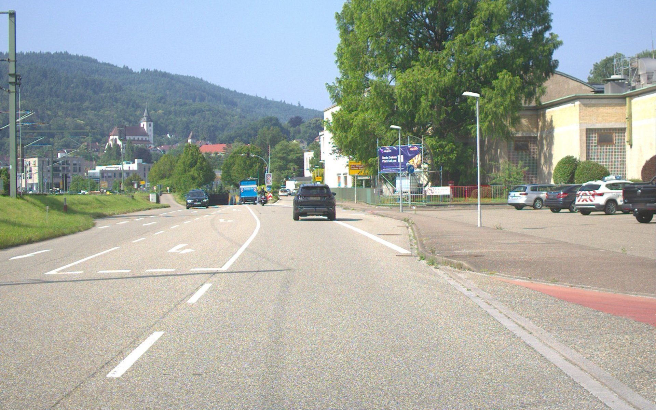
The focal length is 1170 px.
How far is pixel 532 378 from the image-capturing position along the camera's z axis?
9453mm

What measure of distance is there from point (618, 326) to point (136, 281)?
356 inches

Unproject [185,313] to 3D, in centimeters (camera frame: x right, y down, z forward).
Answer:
(-171, 136, 1429)

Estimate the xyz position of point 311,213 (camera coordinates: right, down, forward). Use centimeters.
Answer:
(-61, 55, 5160)

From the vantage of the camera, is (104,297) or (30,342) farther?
(104,297)

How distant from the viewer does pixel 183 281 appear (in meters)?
19.1

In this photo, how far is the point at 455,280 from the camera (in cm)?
1915

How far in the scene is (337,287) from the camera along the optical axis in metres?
17.7

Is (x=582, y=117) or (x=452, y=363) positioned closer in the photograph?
(x=452, y=363)

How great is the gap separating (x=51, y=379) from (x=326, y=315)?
499cm

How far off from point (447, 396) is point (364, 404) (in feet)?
2.23

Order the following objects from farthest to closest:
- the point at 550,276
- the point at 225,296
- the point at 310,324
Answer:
1. the point at 550,276
2. the point at 225,296
3. the point at 310,324

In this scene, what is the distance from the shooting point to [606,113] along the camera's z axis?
7556cm

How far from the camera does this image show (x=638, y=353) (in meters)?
10.6

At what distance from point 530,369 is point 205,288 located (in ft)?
27.3

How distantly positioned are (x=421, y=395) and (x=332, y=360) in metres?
1.75

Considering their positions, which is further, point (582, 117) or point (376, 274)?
point (582, 117)

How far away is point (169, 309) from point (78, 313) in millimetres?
1124

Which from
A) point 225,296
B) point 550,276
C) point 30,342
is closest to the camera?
point 30,342

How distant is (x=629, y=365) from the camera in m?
10.0

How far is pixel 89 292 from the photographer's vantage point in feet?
55.9

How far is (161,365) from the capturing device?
395 inches

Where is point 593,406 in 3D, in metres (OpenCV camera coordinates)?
(1.90, 1.45, 8.31)
